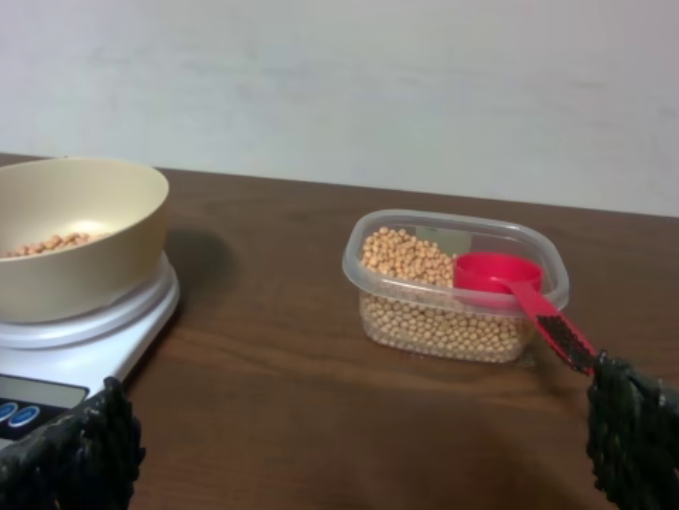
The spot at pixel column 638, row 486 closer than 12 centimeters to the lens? yep
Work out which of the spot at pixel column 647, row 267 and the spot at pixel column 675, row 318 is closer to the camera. the spot at pixel column 675, row 318
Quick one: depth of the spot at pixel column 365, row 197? 59.2 centimeters
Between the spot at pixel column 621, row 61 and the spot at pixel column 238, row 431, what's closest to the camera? the spot at pixel column 238, row 431
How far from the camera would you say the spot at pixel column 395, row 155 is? 58.8 centimeters
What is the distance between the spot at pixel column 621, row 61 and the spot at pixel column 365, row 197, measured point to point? 32.4 centimeters
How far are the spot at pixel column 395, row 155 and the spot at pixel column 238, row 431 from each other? 40.7 centimeters
